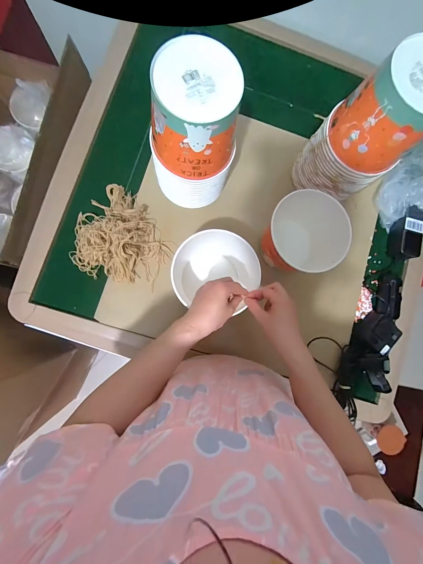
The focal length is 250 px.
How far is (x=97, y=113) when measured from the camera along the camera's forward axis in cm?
58.7

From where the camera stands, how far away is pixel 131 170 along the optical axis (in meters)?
0.581

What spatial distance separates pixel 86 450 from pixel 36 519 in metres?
0.075

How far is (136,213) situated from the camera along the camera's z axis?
55.1cm

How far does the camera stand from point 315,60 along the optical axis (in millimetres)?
646

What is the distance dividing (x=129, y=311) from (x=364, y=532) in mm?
492

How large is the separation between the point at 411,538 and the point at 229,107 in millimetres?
513

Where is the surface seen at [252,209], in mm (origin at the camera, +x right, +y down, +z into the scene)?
(107, -189, 644)

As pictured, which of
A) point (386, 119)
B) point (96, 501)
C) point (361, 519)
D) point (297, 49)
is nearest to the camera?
point (96, 501)

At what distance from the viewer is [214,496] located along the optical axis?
20.2 centimetres

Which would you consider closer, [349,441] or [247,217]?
[349,441]

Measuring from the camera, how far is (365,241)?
2.070 ft

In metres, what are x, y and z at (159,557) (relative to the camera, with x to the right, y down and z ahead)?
(-0.033, 0.174, 0.155)

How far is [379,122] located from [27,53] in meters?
1.769

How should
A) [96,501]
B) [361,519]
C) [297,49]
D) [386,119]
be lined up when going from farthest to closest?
1. [297,49]
2. [386,119]
3. [361,519]
4. [96,501]

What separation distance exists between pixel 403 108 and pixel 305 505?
0.501 metres

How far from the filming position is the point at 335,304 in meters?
0.602

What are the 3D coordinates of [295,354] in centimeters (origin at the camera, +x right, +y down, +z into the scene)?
(12.6, 10.9, 37.0)

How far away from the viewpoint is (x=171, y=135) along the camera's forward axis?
0.370 meters

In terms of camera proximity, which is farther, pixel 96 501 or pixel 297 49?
pixel 297 49

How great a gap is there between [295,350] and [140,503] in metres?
0.266

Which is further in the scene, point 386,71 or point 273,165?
point 273,165

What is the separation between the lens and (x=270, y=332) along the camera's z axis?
0.386m
